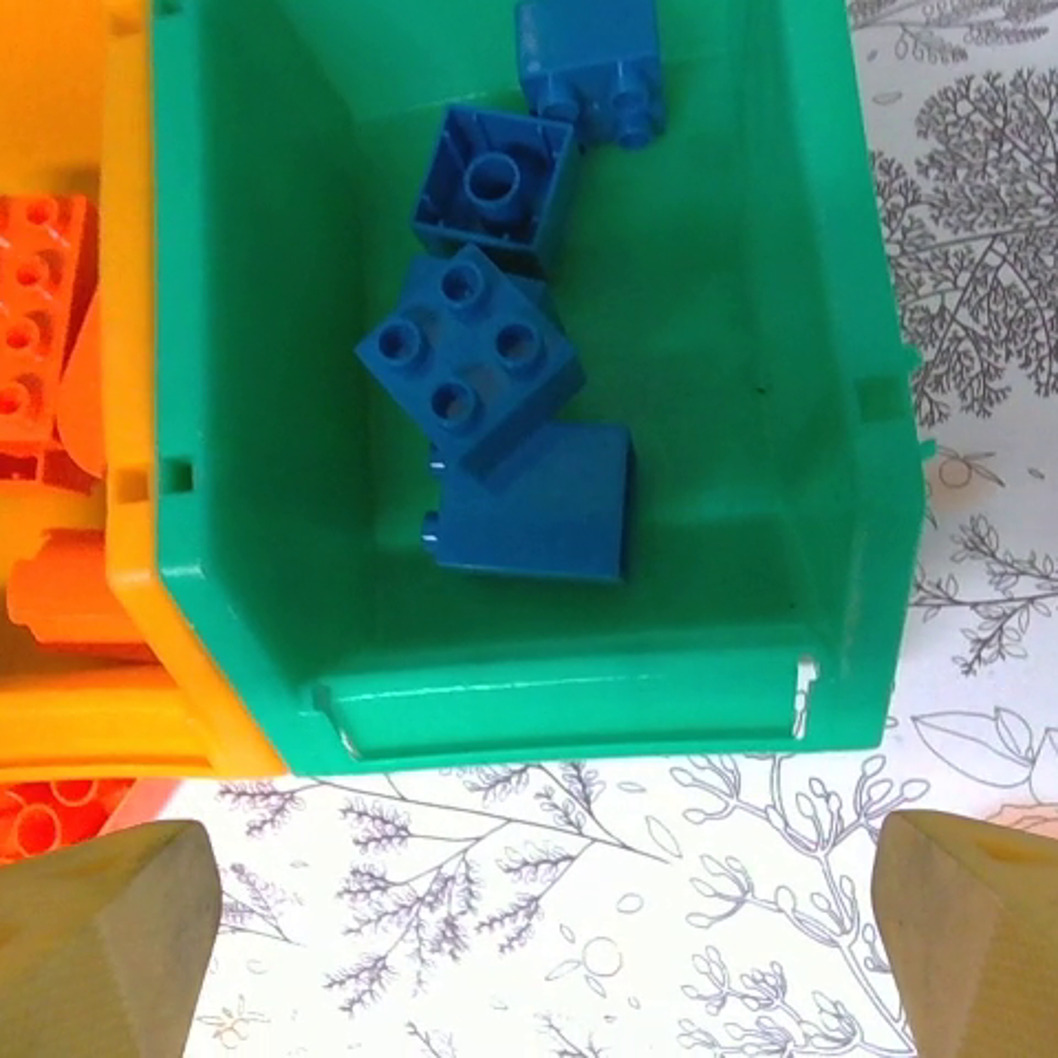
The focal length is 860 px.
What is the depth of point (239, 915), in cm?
21.5
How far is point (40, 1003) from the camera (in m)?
0.06
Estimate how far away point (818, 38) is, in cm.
13.3
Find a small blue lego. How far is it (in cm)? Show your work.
Location: (589, 56)
Opposite edges: (521, 74), (662, 74)
Apparent span = 662 - 521 = 141 px
Actual span ≈ 3.1 cm
Distance from the camera = focal length × actual span / apparent span = 860 × 3.1 / 141 = 18.9 cm
